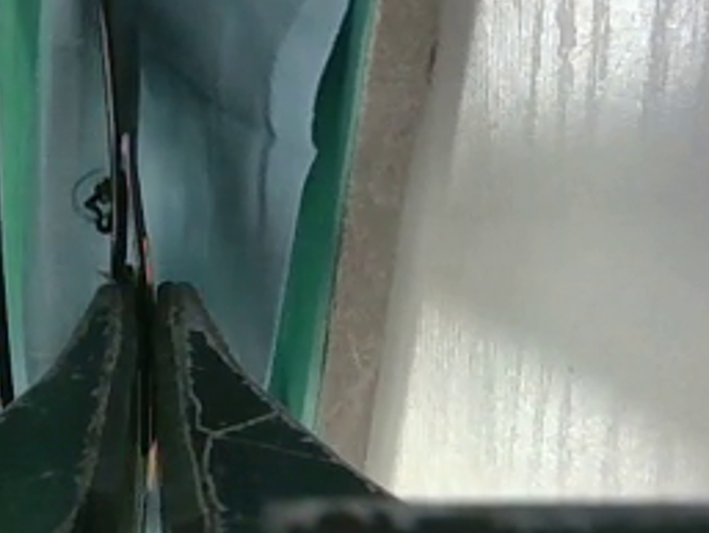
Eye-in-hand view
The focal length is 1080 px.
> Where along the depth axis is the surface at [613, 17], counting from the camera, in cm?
roughly 12.9 cm
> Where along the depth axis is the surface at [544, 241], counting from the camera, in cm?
roughly 14.3 cm
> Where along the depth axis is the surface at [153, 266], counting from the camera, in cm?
roughly 15.3 cm
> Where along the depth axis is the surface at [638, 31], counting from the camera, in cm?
roughly 12.8 cm
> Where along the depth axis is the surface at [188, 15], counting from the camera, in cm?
roughly 13.9 cm
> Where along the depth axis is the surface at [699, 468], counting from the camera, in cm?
roughly 14.2 cm
